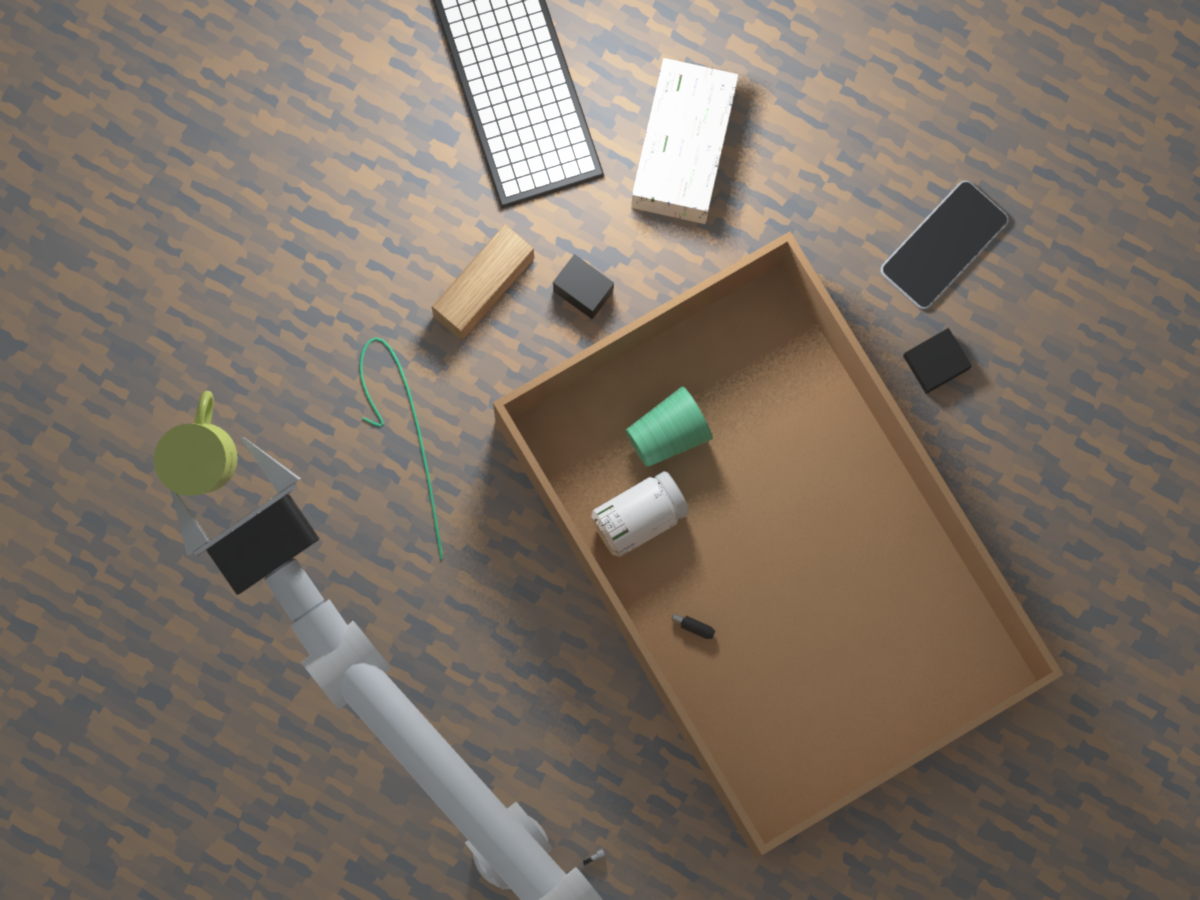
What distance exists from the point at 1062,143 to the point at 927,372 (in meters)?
0.336

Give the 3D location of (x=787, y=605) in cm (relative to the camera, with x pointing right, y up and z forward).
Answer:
(22.1, -18.3, 355.8)

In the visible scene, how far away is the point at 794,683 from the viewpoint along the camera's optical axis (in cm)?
354.2

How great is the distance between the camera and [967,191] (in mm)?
3641

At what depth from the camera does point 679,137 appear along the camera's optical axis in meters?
3.592

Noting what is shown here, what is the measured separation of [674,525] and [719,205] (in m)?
0.394

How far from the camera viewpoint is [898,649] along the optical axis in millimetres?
3550

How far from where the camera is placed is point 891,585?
3563 millimetres

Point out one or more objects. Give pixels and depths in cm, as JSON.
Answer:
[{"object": "box", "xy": [937, 360], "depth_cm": 359.0}, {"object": "phone", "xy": [944, 245], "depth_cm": 362.9}]

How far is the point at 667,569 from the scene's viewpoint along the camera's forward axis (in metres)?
3.563

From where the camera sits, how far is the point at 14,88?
365.8 cm

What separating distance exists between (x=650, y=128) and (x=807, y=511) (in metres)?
0.492

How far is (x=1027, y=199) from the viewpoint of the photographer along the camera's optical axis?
3649mm

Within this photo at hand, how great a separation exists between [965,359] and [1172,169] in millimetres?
354

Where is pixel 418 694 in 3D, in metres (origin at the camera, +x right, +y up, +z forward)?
(-0.212, -0.286, 3.538)
